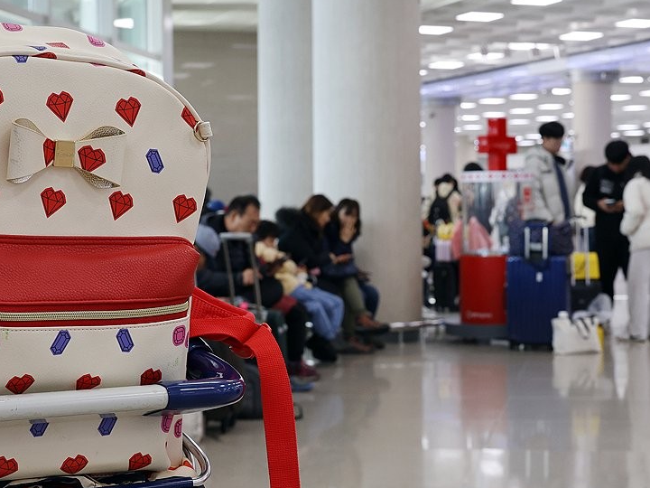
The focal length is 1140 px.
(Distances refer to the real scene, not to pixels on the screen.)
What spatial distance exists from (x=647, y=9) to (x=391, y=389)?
546 inches

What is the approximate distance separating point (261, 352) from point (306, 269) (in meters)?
7.68

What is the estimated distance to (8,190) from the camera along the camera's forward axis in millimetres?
1360

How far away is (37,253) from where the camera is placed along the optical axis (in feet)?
4.49

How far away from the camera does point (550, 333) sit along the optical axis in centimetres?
955

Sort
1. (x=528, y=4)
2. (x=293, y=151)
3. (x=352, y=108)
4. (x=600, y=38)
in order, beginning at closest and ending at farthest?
(x=352, y=108) → (x=293, y=151) → (x=528, y=4) → (x=600, y=38)

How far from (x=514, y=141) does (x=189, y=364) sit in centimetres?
902

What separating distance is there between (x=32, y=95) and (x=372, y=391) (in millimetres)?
6124

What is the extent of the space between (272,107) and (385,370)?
493cm

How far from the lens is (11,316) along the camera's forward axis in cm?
134

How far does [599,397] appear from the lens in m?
7.03

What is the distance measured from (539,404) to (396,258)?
3.73 metres

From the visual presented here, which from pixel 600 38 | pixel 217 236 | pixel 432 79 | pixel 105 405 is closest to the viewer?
pixel 105 405

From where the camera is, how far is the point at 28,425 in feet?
4.52

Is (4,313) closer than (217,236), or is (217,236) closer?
(4,313)

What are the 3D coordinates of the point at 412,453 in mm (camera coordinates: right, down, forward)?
(410, 984, 5364)

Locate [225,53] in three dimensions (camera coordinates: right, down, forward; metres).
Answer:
(-1.88, -3.59, 21.56)

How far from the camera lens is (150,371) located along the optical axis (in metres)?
1.45

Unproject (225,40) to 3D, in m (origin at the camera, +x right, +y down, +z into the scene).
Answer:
(-1.89, -3.85, 21.62)

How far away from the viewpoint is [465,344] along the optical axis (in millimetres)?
10038

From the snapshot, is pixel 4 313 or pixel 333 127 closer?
pixel 4 313

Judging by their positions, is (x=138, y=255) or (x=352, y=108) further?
(x=352, y=108)

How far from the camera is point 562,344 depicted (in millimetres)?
9178
